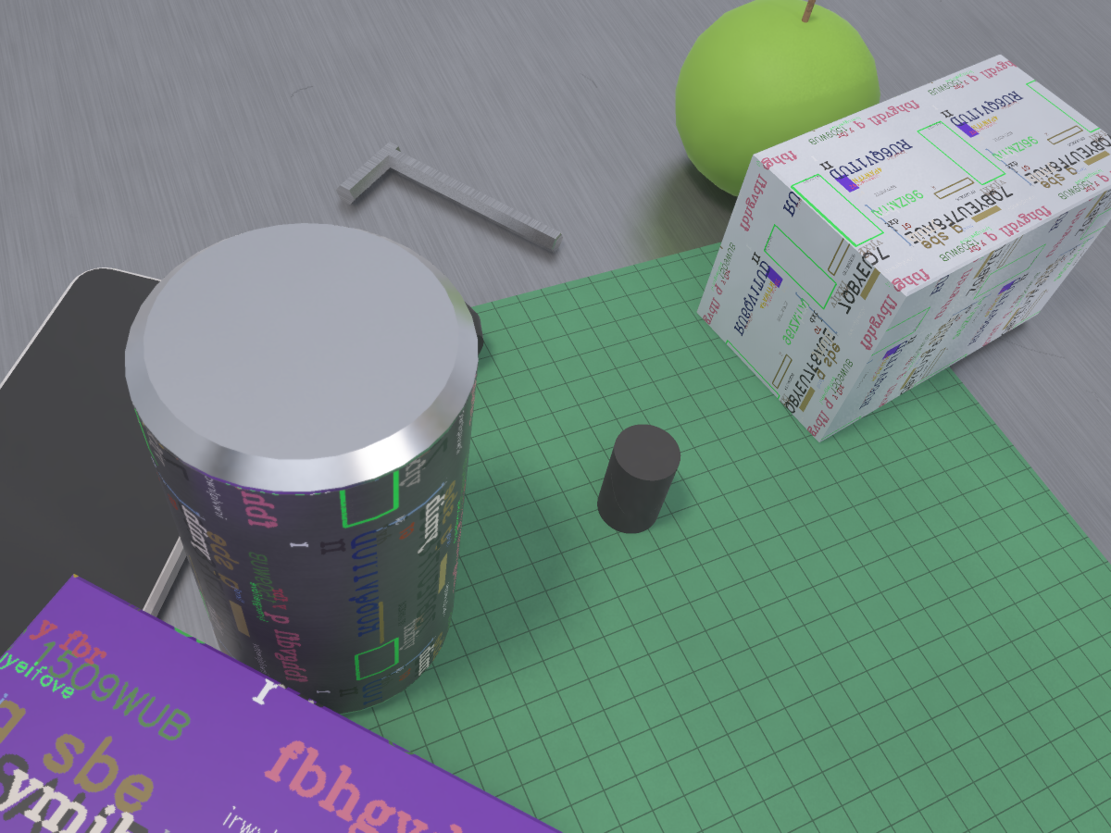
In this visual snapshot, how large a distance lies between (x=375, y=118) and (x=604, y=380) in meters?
0.16

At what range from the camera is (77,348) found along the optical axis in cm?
32.5

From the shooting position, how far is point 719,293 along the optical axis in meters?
0.36

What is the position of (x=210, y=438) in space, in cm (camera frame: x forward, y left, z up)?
(17.7, 6.0, -0.4)

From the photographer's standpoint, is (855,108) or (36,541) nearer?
(36,541)

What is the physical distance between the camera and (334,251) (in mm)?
206

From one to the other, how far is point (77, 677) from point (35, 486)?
12.1 cm

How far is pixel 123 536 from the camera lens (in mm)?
290

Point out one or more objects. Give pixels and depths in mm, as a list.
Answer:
- box (905, 239): 300 mm

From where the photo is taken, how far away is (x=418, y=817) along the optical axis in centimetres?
18.8

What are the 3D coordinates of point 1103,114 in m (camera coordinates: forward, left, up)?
(0.487, -0.262, 0.144)

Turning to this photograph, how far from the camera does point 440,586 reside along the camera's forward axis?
0.804ft

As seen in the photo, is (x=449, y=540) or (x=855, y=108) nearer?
(x=449, y=540)

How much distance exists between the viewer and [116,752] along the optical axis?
18.8 centimetres

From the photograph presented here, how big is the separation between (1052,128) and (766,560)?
175 mm

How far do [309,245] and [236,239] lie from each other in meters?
0.01

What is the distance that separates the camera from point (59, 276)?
35.2 centimetres

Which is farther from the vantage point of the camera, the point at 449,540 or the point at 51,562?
the point at 51,562
